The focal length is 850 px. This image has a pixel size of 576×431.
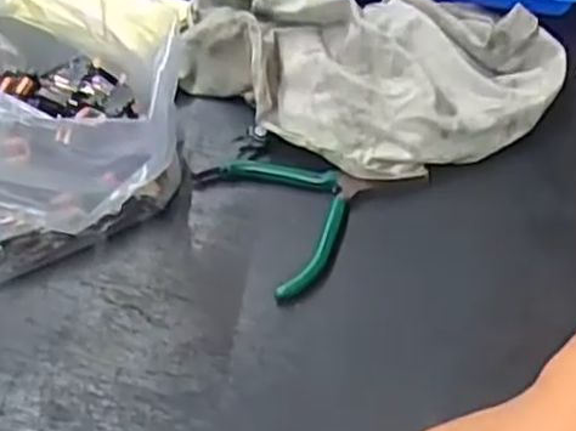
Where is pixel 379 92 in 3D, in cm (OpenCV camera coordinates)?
(5.1, -6.7, 46.5)

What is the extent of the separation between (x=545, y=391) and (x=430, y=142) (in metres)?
0.18

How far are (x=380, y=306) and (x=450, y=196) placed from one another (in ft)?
0.29

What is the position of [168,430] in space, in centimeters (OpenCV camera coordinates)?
(-5.1, 9.2, 36.7)

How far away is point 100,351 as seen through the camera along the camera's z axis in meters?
0.39

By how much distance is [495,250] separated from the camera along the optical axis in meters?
0.44

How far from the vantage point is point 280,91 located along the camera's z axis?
479 millimetres

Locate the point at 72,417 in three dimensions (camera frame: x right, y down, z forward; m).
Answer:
(-0.092, 0.087, 0.371)

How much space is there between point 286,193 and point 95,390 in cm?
14.5

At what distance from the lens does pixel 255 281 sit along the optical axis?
1.373 feet

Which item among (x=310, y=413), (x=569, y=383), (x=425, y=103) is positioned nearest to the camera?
(x=569, y=383)

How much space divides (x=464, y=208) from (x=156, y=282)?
0.17m

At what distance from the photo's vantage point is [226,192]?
459mm

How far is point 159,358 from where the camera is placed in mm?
391

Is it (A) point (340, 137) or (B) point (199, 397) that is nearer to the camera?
(B) point (199, 397)

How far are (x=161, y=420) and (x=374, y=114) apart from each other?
0.20 meters

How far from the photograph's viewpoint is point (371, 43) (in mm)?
466

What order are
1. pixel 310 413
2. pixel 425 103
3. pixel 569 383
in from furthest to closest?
pixel 425 103, pixel 310 413, pixel 569 383

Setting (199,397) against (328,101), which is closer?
(199,397)

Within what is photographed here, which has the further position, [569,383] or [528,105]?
[528,105]

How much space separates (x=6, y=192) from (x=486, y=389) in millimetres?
234

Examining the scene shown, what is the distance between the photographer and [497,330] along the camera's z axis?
394 millimetres

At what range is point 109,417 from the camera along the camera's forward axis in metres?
0.37
